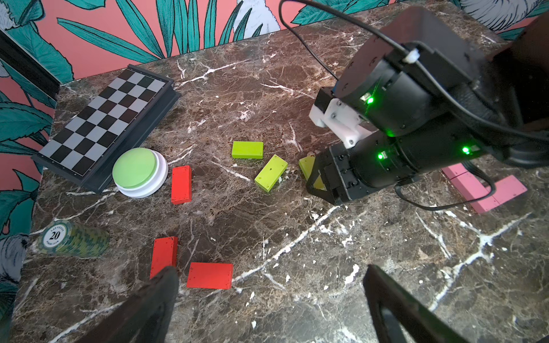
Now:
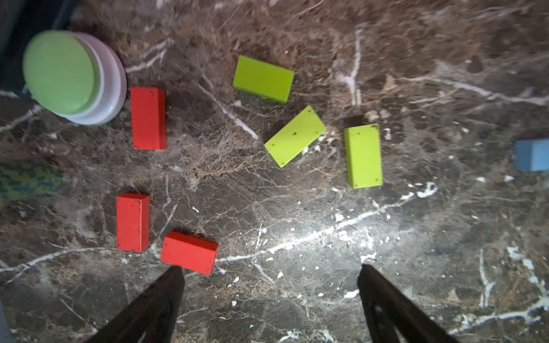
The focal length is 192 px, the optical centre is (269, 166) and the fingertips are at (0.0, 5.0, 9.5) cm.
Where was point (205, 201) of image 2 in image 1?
[220, 230]
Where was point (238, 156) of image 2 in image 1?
[239, 194]
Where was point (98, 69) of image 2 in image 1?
[156, 159]
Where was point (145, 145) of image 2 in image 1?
[179, 198]
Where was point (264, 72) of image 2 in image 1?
[247, 145]
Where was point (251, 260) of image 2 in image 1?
[261, 271]
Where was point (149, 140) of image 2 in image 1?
[182, 194]
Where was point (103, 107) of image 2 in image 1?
[154, 181]
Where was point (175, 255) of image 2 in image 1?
[198, 277]
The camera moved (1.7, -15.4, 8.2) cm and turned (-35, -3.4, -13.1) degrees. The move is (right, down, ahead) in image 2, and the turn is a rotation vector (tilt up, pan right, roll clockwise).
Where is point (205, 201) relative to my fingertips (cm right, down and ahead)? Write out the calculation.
Same point in image 1: (220, 230)
Lens distortion: small
With the camera's turn undone = (220, 230) rotated by (35, 3.4, 13.1) degrees = (233, 98)
Parallax in y = 98 − 201 = -103 px
Pixels from centre = 98 − 166 = -68 px
Depth = (focal length × move down − pixels from centre × move ahead) / parallax = (192 × (-15.4) − (-68) × 8.2) / (-103) = (-2956.8 − (-557.6)) / (-103) = -2399.2 / (-103) = 23.3 cm
Right of the camera ≈ -7.8 cm
Down from the camera ≈ 4.0 cm
From the fingertips = (right, down, depth) − fingertips = (-7.8, 4.0, 23.3) − (0.0, 5.0, 9.5) = (-7.8, -1.0, 13.8) cm
Is that point where the fingertips would close? no
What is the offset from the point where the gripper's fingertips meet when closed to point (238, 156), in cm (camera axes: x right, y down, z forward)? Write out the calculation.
Same point in image 1: (239, 194)
Lens distortion: small
With the camera's turn undone = (239, 194) rotated by (35, 3.4, 13.1) degrees = (257, 63)
Parallax in y = 63 − 156 = -93 px
Pixels from centre = 63 − 166 = -103 px
Depth = (focal length × move down − pixels from centre × move ahead) / parallax = (192 × (-15.4) − (-103) × 8.2) / (-93) = (-2956.8 − (-844.6)) / (-93) = -2112.2 / (-93) = 22.7 cm
Right of the camera = (x − centre x) × depth / focal length = (238 − 269) × 22.7 / 192 = -3.7 cm
Down from the camera = (y − centre y) × depth / focal length = (156 − 166) × 22.7 / 192 = -1.2 cm
From the fingertips = (right, down, depth) − fingertips = (-3.7, -1.2, 22.7) − (0.0, 5.0, 9.5) = (-3.7, -6.2, 13.2) cm
Is that point where the fingertips would close? no
